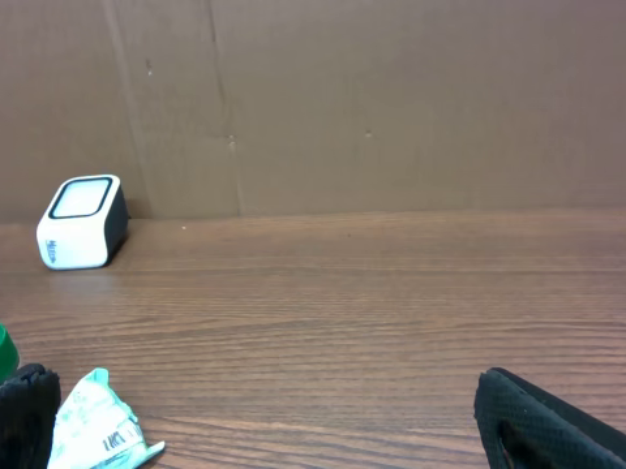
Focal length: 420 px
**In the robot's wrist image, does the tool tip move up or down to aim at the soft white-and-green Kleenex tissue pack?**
Direction: down.

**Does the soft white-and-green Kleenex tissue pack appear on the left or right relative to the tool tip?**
Should be left.

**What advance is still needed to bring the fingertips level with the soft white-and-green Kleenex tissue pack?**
The soft white-and-green Kleenex tissue pack is 12.4 cm ahead.

